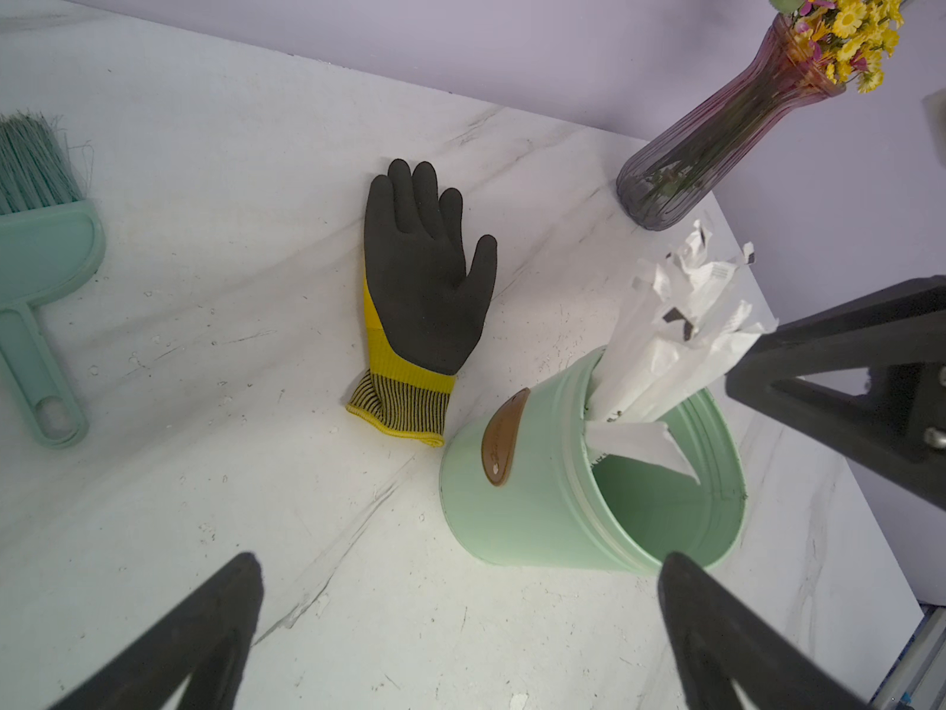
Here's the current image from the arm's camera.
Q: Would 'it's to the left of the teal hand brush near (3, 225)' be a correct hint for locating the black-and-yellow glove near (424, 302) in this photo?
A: no
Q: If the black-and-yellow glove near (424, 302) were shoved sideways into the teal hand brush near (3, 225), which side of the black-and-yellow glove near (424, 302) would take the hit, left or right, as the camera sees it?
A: left
